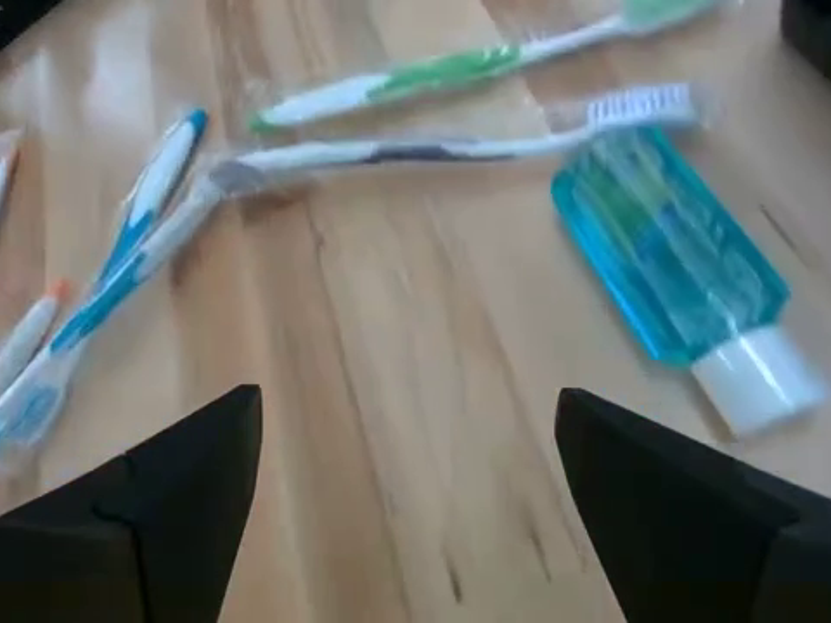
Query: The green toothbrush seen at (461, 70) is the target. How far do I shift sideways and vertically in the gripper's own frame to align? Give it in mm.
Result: Right 31 mm; up 68 mm
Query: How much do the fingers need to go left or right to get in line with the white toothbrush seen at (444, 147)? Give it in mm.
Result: Right 21 mm
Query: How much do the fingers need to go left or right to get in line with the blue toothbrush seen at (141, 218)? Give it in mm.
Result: Left 118 mm
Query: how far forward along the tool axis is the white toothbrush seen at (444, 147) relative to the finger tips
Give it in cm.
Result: 11.9 cm
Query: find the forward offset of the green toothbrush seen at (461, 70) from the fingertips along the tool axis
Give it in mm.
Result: 146 mm
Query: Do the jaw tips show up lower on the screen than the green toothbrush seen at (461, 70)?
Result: Yes
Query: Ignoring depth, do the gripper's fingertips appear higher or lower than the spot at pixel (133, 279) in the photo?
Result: Lower
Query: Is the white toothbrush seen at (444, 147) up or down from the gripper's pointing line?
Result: Up
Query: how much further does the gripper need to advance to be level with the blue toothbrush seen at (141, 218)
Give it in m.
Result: 0.180 m
